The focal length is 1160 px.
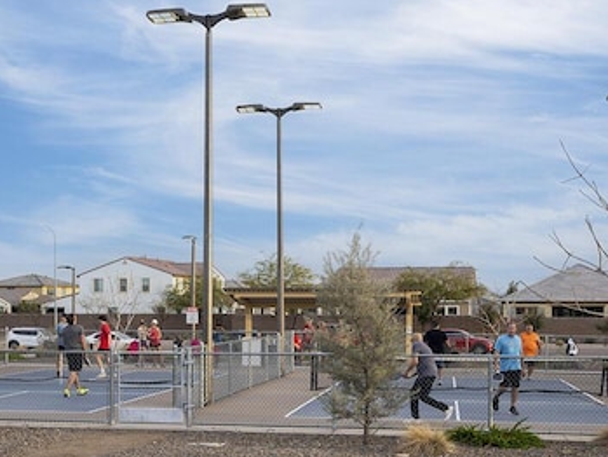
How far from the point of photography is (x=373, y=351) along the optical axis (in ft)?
51.2

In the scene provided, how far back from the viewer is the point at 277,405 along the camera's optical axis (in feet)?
75.2

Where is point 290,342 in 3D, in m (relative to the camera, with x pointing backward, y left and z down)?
(-37.28, 0.45, 3.69)

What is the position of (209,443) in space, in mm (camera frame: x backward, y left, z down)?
(-15377, 1261, 2886)

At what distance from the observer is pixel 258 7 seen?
21336 millimetres

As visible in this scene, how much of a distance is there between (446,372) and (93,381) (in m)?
11.9

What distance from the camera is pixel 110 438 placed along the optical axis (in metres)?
16.1

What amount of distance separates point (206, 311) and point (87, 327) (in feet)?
189

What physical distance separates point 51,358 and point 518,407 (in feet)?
79.0

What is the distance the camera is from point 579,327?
76.9 metres

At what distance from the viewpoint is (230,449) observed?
48.0ft

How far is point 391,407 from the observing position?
1575 cm

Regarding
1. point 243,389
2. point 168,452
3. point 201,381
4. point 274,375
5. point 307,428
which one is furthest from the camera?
point 274,375

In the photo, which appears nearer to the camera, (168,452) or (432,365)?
(168,452)

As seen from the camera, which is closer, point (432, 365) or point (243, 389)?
point (432, 365)

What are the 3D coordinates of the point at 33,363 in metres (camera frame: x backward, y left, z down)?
(-39.46, 9.33, 4.66)

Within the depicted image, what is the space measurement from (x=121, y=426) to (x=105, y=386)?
964 cm

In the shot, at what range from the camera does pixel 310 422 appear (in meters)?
18.2

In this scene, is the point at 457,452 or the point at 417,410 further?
the point at 417,410

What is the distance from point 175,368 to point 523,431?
6.83 metres

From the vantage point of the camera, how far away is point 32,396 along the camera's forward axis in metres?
24.1

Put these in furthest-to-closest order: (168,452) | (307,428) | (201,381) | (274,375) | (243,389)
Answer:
(274,375)
(243,389)
(201,381)
(307,428)
(168,452)

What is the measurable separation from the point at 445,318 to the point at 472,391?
5285 cm
